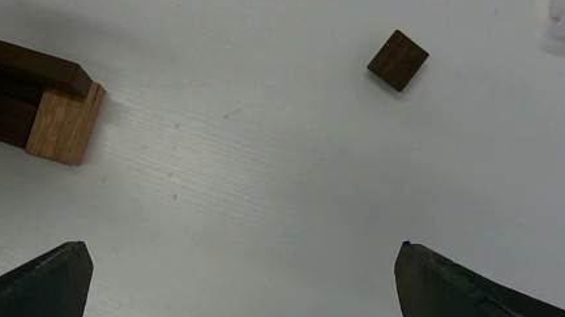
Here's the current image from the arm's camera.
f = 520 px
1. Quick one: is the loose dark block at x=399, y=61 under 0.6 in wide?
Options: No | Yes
No
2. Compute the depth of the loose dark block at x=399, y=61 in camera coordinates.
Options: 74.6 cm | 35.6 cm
35.6 cm
